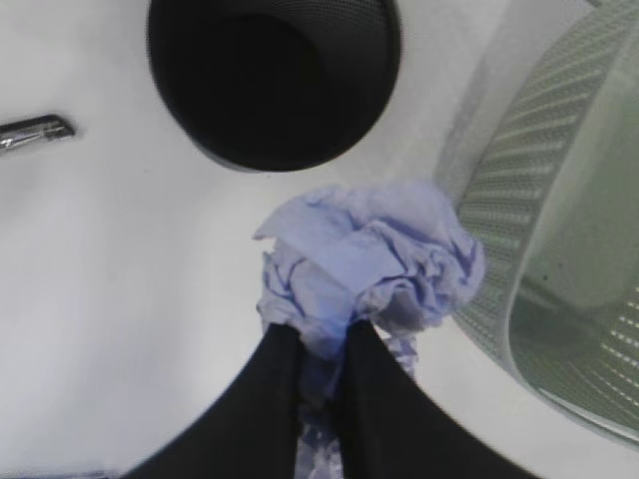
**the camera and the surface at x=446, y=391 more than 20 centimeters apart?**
yes

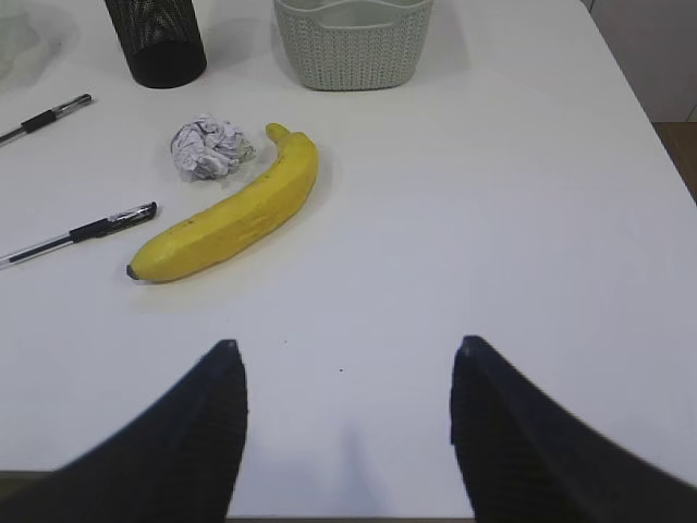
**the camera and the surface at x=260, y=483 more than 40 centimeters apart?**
no

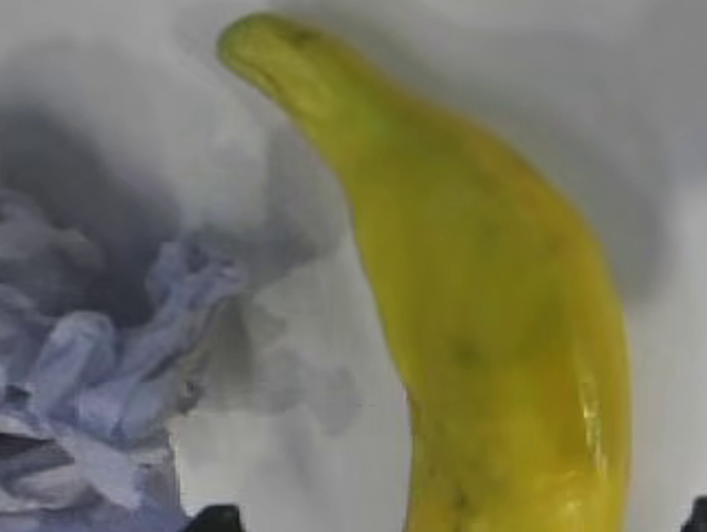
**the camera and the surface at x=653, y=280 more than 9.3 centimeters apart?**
yes

